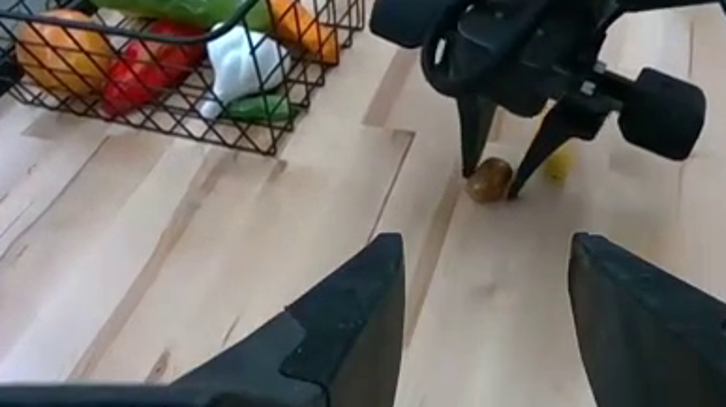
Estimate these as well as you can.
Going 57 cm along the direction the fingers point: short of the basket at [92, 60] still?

no

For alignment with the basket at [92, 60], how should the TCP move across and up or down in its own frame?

27.0 cm left, then 3.6 cm down

